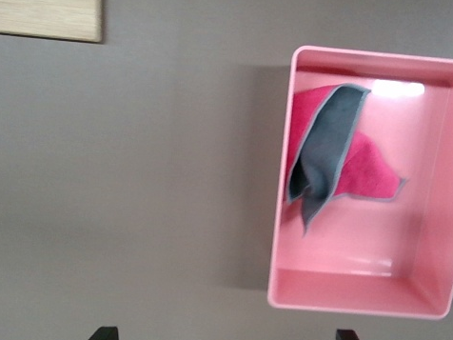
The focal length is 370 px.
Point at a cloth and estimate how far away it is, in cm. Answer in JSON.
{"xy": [330, 154], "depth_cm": 48.6}
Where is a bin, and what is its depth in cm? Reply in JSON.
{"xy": [367, 302], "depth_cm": 50.1}
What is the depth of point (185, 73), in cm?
50.8
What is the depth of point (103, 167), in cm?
54.2
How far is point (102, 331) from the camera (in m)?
0.139
